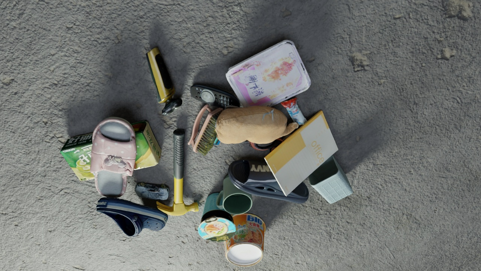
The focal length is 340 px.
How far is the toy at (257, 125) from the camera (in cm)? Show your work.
Edge pixels: (216, 125), (298, 125)
Actual size ≈ 20.1 cm
Size in the image = 298 − 216 = 82 px
Distance from the camera = focal length × actual size / size in the image = 340 × 20.1 / 82 = 83.3 cm
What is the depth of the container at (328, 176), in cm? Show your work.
Edge pixels: (321, 164), (343, 198)
Actual size ≈ 11.7 cm
Size in the image = √((343 − 321)² + (198 − 164)²) = 40 px
Distance from the camera = focal length × actual size / size in the image = 340 × 11.7 / 40 = 99.4 cm
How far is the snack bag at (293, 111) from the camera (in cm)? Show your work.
Edge pixels: (288, 99), (300, 125)
Actual size ≈ 7.6 cm
Size in the image = √((300 − 288)² + (125 − 99)²) = 29 px
Distance from the camera = focal length × actual size / size in the image = 340 × 7.6 / 29 = 89.1 cm
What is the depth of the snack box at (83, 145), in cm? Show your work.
Edge pixels: (66, 161), (157, 141)
Actual size ≈ 25.5 cm
Size in the image = √((157 − 66)² + (161 − 141)²) = 93 px
Distance from the camera = focal length × actual size / size in the image = 340 × 25.5 / 93 = 93.2 cm
